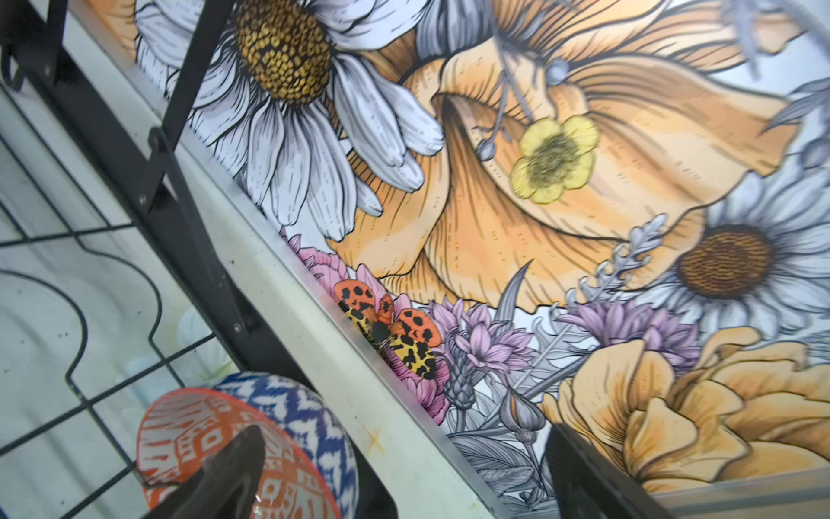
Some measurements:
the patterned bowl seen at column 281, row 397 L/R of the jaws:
left
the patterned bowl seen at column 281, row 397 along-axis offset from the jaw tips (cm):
3.0
